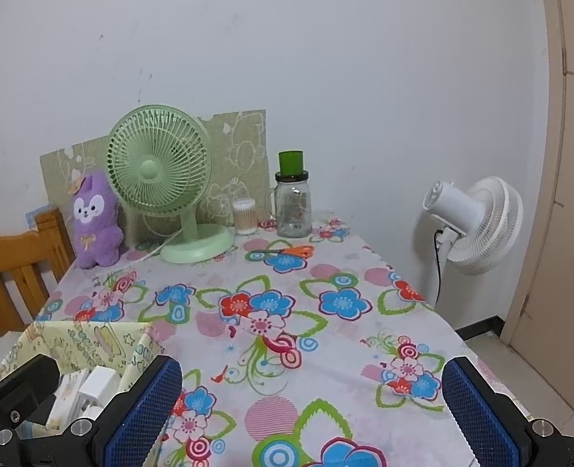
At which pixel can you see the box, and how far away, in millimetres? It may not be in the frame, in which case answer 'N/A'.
(81, 344), 310 mm
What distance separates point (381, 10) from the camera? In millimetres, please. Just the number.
672
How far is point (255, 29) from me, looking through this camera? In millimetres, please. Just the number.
648
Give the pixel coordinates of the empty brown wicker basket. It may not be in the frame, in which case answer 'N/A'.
N/A
